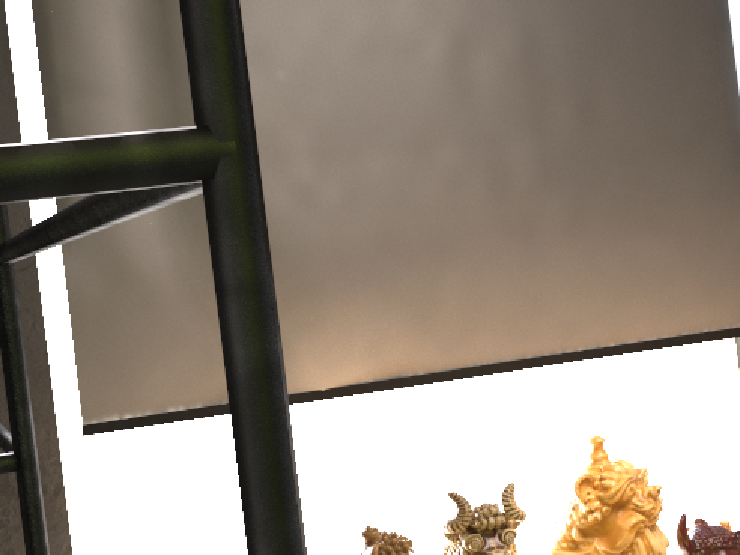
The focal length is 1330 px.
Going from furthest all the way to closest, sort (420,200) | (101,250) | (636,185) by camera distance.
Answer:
1. (636,185)
2. (420,200)
3. (101,250)

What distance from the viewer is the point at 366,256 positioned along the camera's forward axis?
3.78m

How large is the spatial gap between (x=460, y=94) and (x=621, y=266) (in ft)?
2.35

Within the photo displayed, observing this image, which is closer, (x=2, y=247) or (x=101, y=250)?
(x=2, y=247)

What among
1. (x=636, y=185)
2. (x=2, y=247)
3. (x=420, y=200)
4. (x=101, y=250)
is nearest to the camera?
(x=2, y=247)

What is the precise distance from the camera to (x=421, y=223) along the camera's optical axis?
386 centimetres

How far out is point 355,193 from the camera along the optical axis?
12.4 feet

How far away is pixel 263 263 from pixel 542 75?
12.6ft

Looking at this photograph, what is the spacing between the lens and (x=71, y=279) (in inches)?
137

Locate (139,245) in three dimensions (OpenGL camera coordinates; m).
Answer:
(-0.62, 0.09, -3.56)

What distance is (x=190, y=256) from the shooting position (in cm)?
363

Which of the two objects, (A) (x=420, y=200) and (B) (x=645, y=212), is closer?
(A) (x=420, y=200)

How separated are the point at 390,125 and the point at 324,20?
35 cm

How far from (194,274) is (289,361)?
0.36m

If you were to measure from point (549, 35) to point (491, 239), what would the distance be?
641mm

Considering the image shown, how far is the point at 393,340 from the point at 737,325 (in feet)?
3.69

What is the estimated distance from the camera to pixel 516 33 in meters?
3.99

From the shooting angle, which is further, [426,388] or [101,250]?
[426,388]

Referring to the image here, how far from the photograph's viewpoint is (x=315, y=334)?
372cm

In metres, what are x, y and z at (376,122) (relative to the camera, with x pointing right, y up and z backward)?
(0.02, 0.44, -3.82)

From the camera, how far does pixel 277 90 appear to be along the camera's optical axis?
3.70 metres

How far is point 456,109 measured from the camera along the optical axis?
3.91 meters

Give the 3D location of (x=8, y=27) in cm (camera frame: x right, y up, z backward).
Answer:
(-104, 72, -373)
